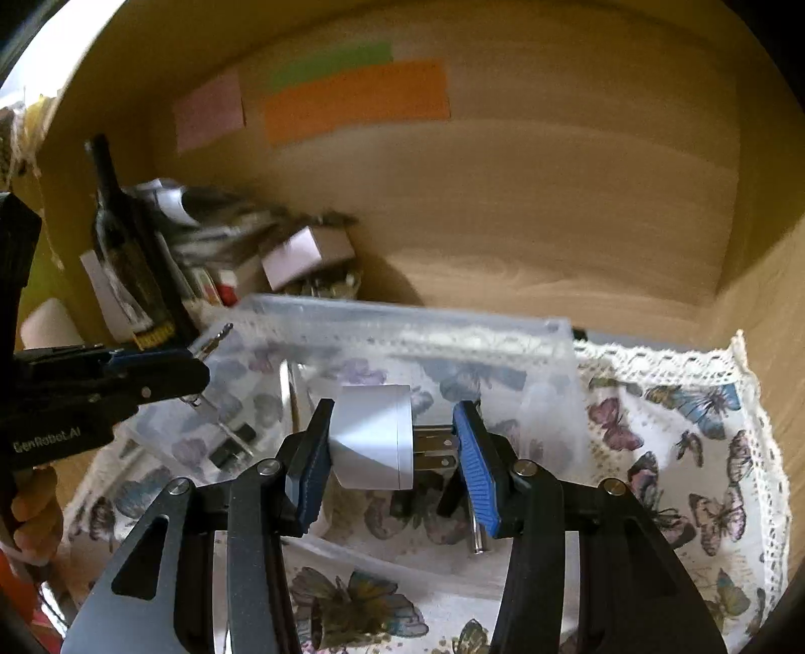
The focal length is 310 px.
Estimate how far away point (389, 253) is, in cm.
33.2
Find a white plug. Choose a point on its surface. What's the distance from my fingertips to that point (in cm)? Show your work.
Where the fingertips would meet: pixel (397, 420), depth ≈ 12.9 cm
White plug: pixel (370, 435), depth ≈ 9.9 cm
Ahead = object depth - fingertip depth = 9.9 - 12.9 = -3.0 cm
Right of the fingertips ≈ -0.9 cm
Down from the fingertips ≈ -0.3 cm
Total distance = √(ahead² + right² + down²) = √((-3.0)² + (-0.9)² + (-0.3)²) = 3.1 cm
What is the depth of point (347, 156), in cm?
27.8
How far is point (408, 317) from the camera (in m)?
0.21
